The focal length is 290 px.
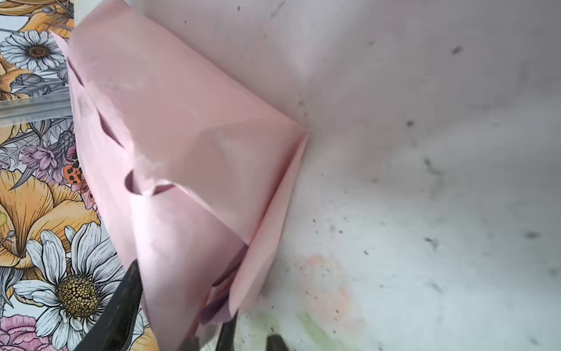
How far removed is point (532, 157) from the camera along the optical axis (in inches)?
3.51

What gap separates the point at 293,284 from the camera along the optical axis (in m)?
0.18

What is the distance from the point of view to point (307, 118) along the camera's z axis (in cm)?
13.9

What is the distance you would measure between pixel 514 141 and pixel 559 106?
1.1 centimetres

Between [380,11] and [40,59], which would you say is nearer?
[380,11]

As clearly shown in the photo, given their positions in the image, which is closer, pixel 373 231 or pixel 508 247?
pixel 508 247

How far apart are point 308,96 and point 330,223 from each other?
0.06 meters

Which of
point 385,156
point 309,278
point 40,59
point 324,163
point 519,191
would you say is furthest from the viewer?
point 40,59

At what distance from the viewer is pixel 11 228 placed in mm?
576

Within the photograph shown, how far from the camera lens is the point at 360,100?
11.9cm

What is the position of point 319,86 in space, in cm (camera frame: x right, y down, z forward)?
(1.5, -3.5, 13.0)

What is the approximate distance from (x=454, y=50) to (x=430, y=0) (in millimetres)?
15

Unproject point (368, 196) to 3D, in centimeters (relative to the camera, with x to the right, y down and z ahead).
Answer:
(3.5, 0.9, 12.8)

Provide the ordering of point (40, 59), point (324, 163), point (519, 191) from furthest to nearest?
point (40, 59), point (324, 163), point (519, 191)

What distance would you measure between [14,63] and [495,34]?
0.76 meters

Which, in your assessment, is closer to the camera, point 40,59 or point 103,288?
point 40,59

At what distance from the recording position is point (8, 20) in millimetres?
432

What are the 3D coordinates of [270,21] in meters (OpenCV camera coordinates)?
(-0.006, -0.067, 0.140)

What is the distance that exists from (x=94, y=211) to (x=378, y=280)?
76.5 cm

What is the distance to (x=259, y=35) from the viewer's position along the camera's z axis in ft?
0.48

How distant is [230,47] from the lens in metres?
0.17

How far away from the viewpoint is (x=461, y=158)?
0.10 metres

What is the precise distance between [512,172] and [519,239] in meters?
0.02
